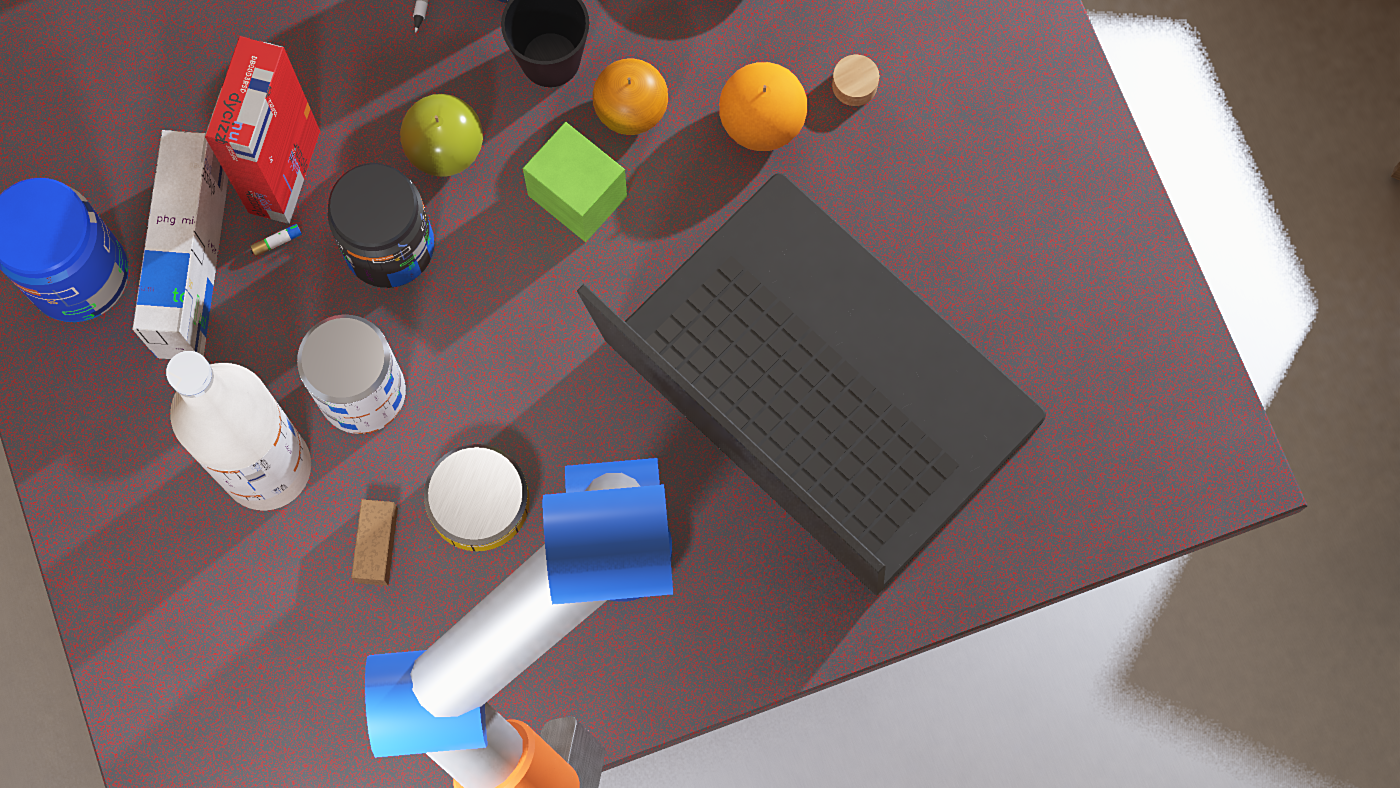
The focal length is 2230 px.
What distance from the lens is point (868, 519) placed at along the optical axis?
1840mm

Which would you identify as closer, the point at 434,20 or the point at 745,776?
the point at 434,20

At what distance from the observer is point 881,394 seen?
1.87m

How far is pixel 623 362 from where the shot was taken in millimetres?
1886

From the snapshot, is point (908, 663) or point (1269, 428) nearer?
point (1269, 428)

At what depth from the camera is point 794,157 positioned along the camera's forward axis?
193.4 cm

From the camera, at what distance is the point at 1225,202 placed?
2767 mm

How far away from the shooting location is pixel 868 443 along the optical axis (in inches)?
73.09

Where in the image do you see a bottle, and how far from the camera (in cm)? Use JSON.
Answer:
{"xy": [237, 431], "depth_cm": 165.4}

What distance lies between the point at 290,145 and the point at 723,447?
17.36 inches

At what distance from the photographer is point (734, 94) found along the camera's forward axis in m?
1.88

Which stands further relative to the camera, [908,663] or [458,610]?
[908,663]

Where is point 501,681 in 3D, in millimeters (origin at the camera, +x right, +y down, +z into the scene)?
(-118, 171, 1326)

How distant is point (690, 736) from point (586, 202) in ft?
1.47

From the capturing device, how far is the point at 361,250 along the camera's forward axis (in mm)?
1814

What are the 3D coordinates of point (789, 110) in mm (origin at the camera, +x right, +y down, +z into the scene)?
(76, -239, 1879)

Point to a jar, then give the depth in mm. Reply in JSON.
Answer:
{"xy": [380, 225], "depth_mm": 1802}

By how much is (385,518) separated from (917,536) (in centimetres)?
43.8

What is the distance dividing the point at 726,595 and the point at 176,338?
0.50 m
